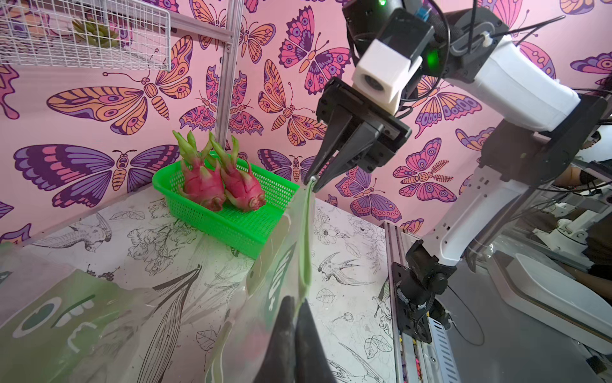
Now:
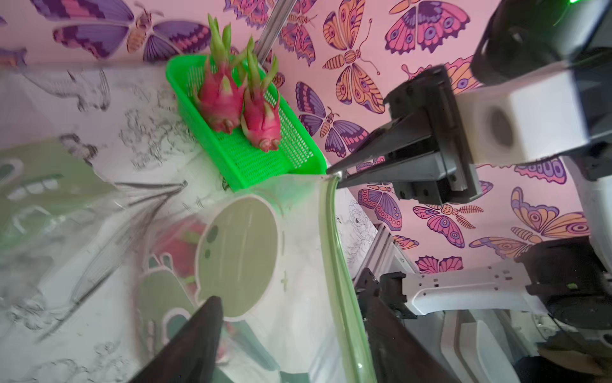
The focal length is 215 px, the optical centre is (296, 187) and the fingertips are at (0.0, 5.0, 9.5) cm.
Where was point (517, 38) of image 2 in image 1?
[362, 40]
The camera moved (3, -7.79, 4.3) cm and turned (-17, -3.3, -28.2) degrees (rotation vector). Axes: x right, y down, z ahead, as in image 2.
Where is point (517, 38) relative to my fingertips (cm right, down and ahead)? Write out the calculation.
In image 1: (362, 40)
Lens distortion: small, but non-square pixels can throw off triangulation
Estimated depth ≈ 16.0 cm
Right of the camera ≈ 16.6 cm
Down from the camera ≈ -10.4 cm
From the fingertips = (right, down, depth) - fingertips = (16.6, -10.4, 16.0) - (0.0, 5.0, 9.5) = (16.6, -15.4, 6.5) cm
Between the fingers? no
